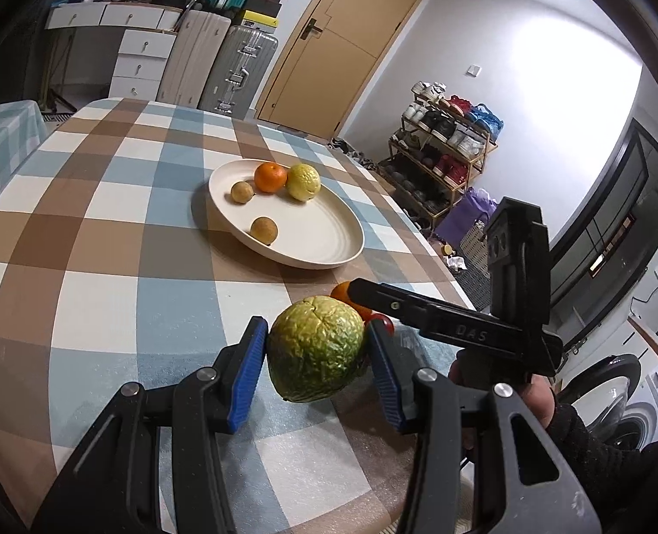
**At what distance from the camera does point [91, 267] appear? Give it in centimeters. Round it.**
15

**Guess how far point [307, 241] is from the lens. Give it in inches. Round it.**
12

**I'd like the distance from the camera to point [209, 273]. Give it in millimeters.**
210

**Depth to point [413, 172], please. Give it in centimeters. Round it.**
180

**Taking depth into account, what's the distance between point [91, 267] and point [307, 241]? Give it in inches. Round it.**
9

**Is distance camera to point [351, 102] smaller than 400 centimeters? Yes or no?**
Yes.

